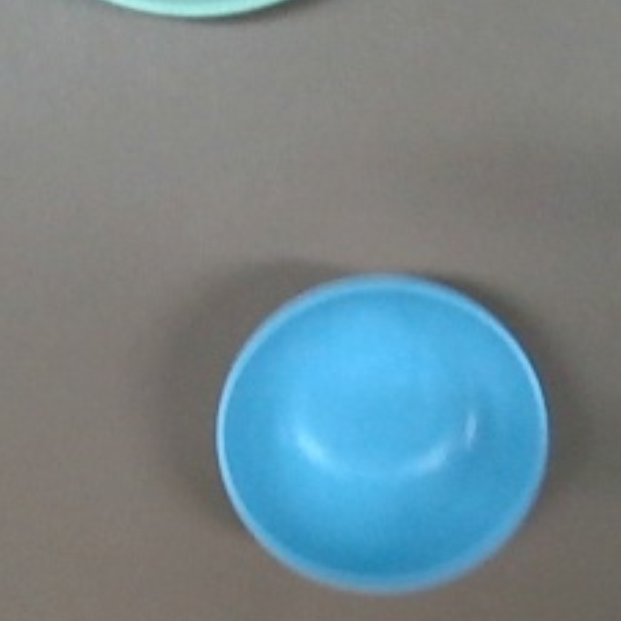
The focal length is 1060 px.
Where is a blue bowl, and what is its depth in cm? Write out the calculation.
Location: (381, 425)
Endpoints: (217, 434), (545, 434)
Apparent size = 545 − 217 = 328 px
Actual size ≈ 13.9 cm
Depth = focal length × actual size ÷ apparent size = 1060 × 13.9 ÷ 328 = 44.9 cm
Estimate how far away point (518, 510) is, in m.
0.453
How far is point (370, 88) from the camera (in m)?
0.437
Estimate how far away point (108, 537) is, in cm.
51.8
